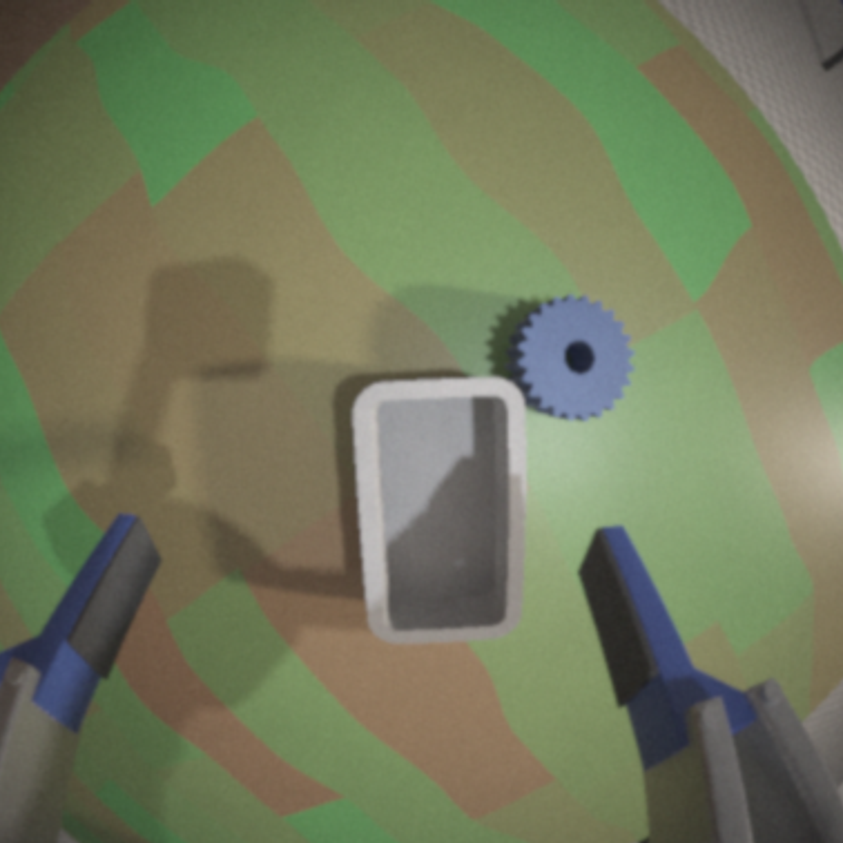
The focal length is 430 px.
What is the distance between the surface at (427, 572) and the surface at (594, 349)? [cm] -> 10.2 cm
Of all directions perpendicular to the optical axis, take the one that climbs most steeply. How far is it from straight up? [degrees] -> 86°
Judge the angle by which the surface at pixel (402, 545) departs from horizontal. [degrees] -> 0°
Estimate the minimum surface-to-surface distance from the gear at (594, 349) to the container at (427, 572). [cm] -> 0.4 cm
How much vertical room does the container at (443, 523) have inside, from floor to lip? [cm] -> 2.5 cm
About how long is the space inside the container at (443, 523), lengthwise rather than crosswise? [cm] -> 7.8 cm
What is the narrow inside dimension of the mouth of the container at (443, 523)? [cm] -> 4.2 cm
